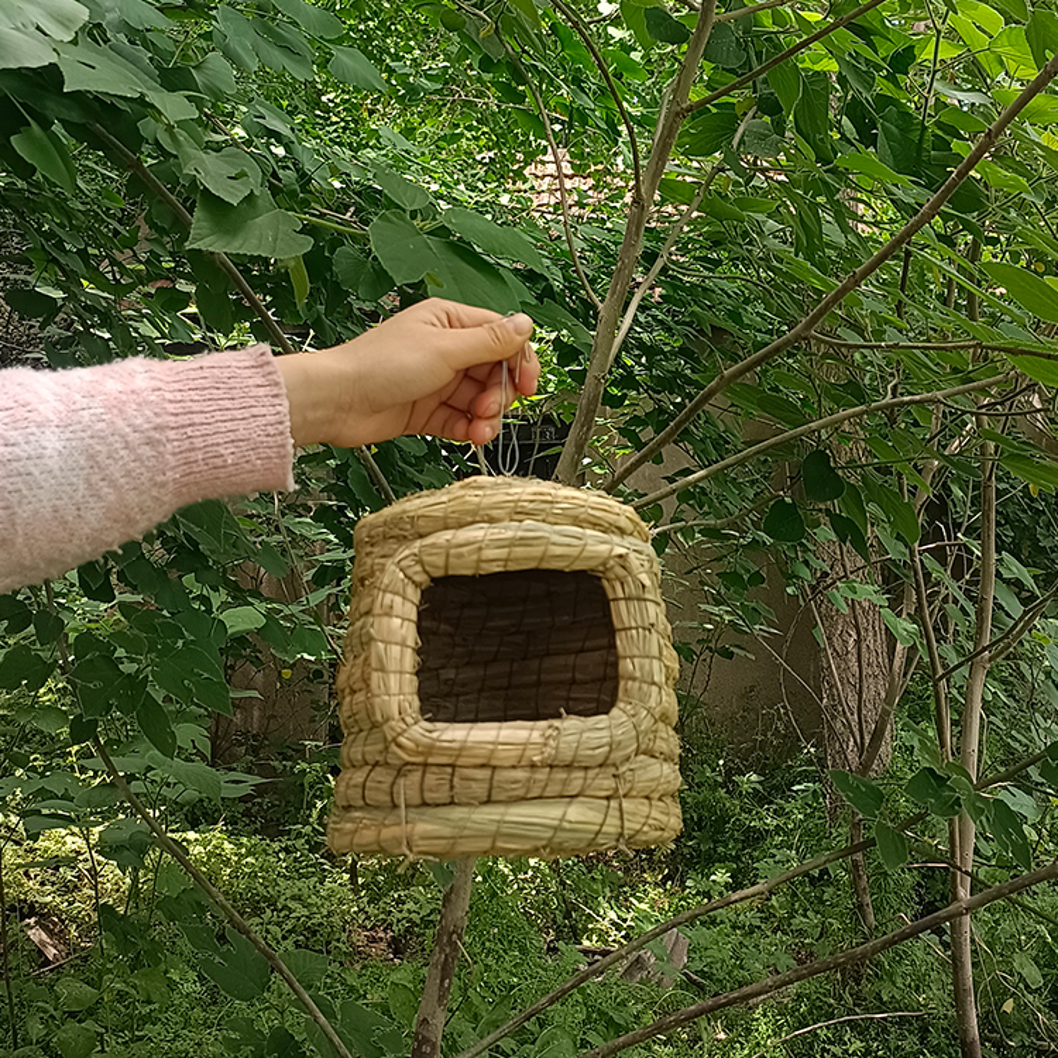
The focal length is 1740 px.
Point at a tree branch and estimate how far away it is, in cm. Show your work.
Position in the image: (813, 429)
Edge pixels: (632, 505), (1007, 375)
Span in the image = sqrt((1007 - 632)^2 + (505 - 375)^2) = 397 px
Actual span: about 32.9 cm
Depth = focal length * actual span / span in the image = 1740 * 32.9 / 397 = 144.2 cm
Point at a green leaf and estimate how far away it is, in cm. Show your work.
Position in the image: (246, 227)
Edge pixels: (193, 220), (311, 239)
Span in the image = sqrt((311 - 193)^2 + (239 - 220)^2) = 120 px
Actual span: about 7.7 cm
Depth = focal length * actual span / span in the image = 1740 * 7.7 / 120 = 111.7 cm
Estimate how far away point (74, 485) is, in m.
1.01
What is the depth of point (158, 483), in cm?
104.3
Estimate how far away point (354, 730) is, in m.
1.16
